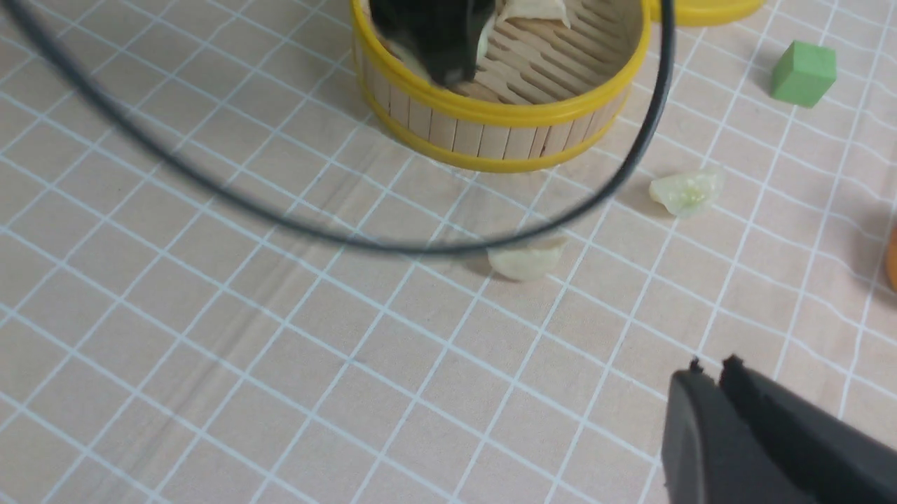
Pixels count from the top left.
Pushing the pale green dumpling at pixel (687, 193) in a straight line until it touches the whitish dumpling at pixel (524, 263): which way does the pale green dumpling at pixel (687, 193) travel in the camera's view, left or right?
Left
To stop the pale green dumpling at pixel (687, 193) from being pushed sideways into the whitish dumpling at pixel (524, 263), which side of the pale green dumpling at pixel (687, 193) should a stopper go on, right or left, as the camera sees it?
Left
